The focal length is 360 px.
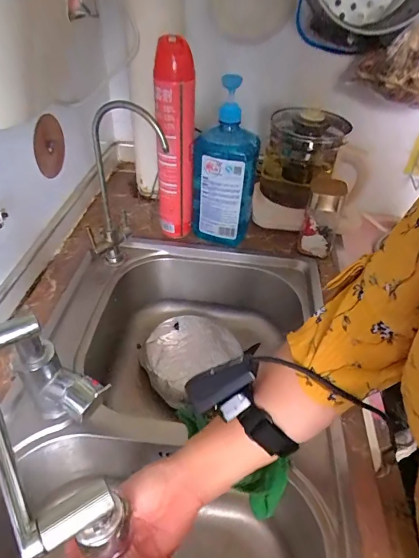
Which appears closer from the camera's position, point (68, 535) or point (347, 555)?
point (68, 535)

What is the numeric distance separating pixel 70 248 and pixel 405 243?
0.591m

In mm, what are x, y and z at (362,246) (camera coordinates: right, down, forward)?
(402, -86, 952)

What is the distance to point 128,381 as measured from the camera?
655mm

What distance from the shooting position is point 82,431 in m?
0.454

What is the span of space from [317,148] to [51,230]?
1.718 ft

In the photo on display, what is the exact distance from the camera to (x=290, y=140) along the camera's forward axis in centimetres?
69.4

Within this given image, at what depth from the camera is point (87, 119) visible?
0.723 meters

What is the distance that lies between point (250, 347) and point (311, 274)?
19.2 centimetres

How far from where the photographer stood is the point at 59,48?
0.500 m

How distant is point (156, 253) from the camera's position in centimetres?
70.3

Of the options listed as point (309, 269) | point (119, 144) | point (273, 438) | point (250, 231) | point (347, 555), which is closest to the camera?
point (273, 438)

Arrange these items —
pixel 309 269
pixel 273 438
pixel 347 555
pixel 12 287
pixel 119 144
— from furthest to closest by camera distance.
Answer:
pixel 119 144 → pixel 309 269 → pixel 12 287 → pixel 347 555 → pixel 273 438

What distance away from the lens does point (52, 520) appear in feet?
0.915

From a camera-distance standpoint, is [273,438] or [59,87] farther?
[59,87]

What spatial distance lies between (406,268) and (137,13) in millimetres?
565

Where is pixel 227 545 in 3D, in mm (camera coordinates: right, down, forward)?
(25, 366, 497)

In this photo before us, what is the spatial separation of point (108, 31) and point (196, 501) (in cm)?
68.4

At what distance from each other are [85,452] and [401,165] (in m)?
0.928

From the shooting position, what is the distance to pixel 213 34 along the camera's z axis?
767 mm

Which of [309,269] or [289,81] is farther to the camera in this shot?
[289,81]

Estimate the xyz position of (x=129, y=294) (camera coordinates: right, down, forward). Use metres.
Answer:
(-0.156, 0.029, 0.707)

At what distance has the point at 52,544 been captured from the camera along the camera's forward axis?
0.895 ft
